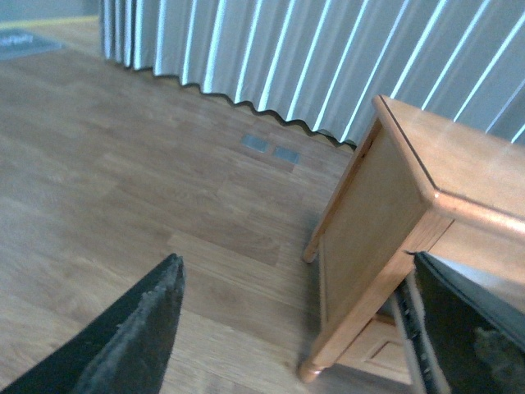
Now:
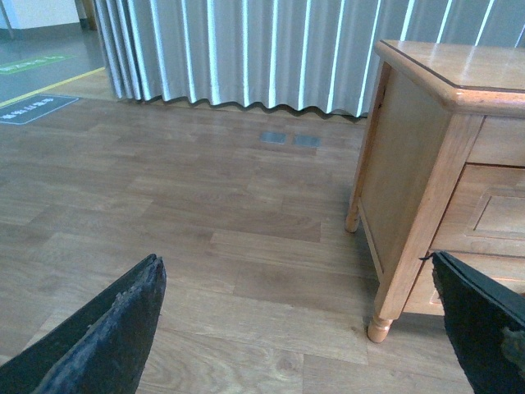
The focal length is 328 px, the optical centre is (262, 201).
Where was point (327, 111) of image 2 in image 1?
[314, 129]
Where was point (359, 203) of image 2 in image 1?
[321, 238]
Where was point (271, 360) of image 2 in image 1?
[200, 383]
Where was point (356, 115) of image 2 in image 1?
[340, 140]
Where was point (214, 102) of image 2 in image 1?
[205, 89]
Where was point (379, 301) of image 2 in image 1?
[316, 348]
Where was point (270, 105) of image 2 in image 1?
[259, 108]
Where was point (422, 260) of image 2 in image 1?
[365, 325]
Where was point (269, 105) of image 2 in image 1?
[259, 108]
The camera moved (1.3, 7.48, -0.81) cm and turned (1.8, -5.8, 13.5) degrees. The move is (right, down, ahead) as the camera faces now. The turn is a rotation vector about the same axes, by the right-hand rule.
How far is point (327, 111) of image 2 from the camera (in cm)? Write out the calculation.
Match in image 1: (314, 129)
Lens distortion: small
With the camera's turn undone = (314, 129) rotated by (-1.8, 5.8, -13.5) degrees = (330, 124)
Shift in y = 124 - 111 = 13 px
Pixels from centre = 124 - 201 = -77 px
Depth = (focal length * move down - pixels from centre * move ahead) / shift = (328 * 7.48 - (-77) * (-0.81)) / 13 = (2453.44 - 62.37) / 13 = 2391.07 / 13 = 183.9 cm
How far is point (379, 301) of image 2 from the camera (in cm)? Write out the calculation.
Match in image 1: (316, 348)
Lens distortion: small
With the camera's turn undone = (316, 348) rotated by (-1.8, 5.8, -13.5) degrees = (387, 343)
Shift in y = 343 - 301 = 42 px
Pixels from centre = 343 - 201 = 142 px
Depth = (focal length * move down - pixels from centre * move ahead) / shift = (328 * 7.48 - 142 * (-0.81)) / 42 = (2453.44 - (-115.02)) / 42 = 2568.46 / 42 = 61.2 cm
